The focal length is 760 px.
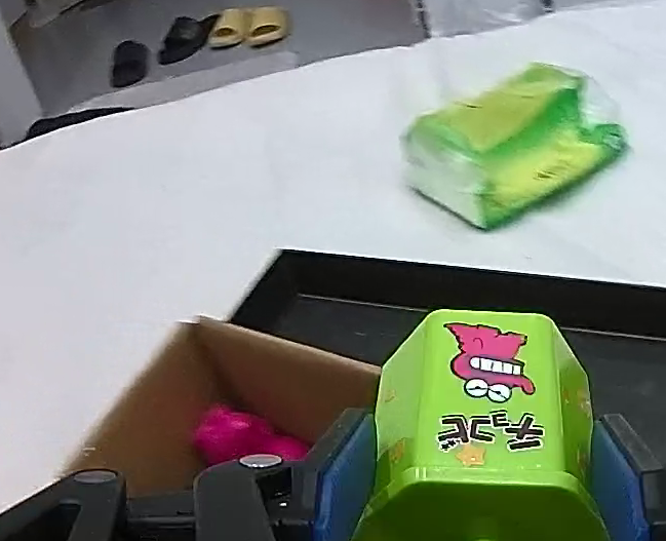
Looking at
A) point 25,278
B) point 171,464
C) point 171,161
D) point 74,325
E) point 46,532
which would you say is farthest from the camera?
point 171,161

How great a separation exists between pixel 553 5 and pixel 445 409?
160.7 centimetres

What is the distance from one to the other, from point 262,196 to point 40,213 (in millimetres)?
240

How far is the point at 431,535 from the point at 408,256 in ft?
1.213

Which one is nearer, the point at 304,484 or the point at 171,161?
the point at 304,484

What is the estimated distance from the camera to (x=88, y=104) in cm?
208.6

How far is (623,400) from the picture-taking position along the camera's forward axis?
0.340m

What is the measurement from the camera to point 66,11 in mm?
3018

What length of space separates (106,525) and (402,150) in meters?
0.519

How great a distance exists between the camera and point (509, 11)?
4.869 feet

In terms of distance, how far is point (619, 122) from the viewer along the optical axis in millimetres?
528

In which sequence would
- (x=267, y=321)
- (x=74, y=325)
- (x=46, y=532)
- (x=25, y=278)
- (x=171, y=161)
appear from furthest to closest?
1. (x=171, y=161)
2. (x=25, y=278)
3. (x=74, y=325)
4. (x=267, y=321)
5. (x=46, y=532)

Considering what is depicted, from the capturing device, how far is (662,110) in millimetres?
524

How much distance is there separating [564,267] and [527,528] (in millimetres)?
339

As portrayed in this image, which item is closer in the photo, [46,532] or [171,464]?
[46,532]

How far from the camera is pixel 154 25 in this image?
2.462 m

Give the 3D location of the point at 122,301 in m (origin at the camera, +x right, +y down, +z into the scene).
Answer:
(-0.152, 0.022, 0.536)

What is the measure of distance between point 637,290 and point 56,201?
53.6 centimetres

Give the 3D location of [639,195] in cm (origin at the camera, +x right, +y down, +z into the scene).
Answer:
(19.6, -4.8, 46.2)

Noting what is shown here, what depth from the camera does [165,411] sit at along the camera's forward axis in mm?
314

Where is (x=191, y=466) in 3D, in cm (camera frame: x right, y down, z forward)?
(-6.5, 8.6, 32.8)

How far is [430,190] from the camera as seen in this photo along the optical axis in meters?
0.513
